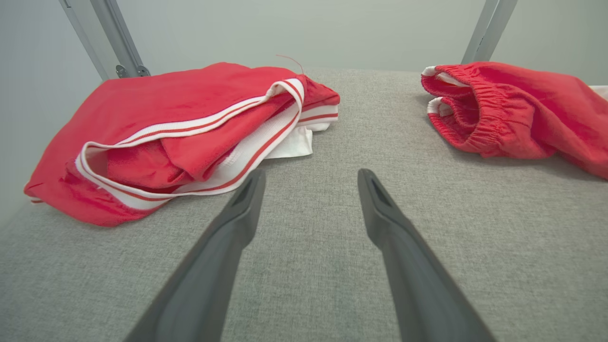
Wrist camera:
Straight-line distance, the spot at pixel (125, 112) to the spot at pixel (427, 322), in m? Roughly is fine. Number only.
0.24
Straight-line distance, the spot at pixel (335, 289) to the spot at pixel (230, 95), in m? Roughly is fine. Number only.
0.17
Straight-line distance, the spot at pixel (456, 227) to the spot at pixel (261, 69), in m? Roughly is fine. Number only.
0.23
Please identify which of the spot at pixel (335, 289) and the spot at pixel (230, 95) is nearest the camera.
spot at pixel (335, 289)
